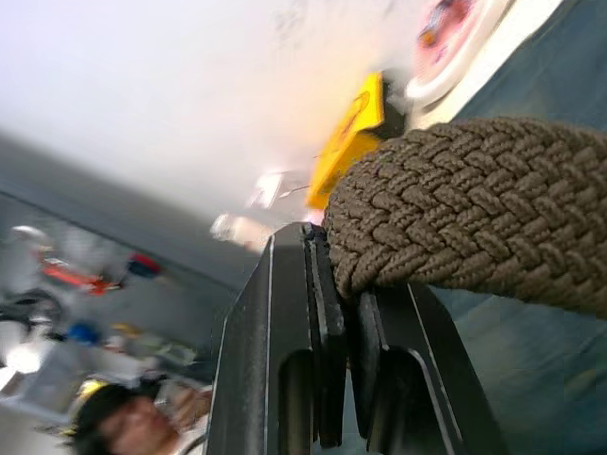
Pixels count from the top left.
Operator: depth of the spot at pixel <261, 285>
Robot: 2.7 inches.
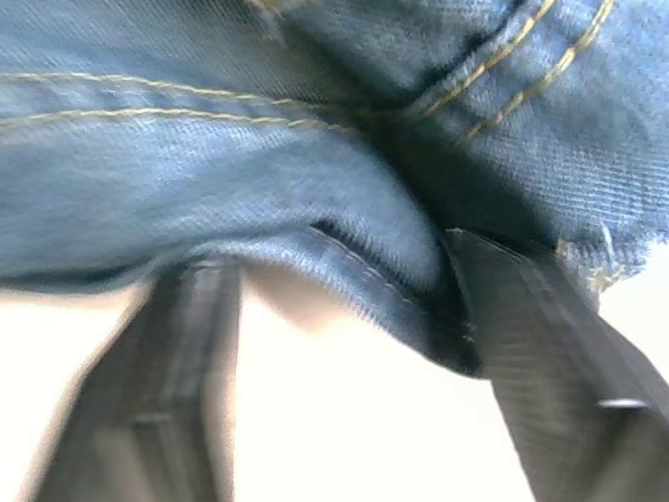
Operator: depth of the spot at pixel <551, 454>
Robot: 2.8 inches.
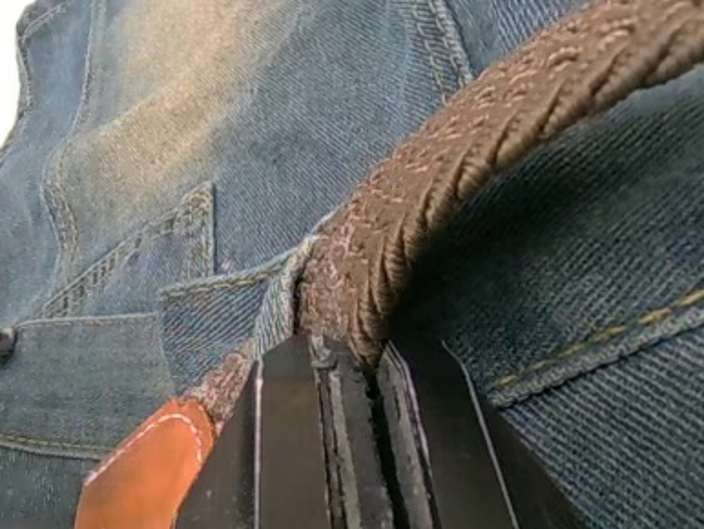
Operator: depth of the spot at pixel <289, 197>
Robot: 6.7 inches.
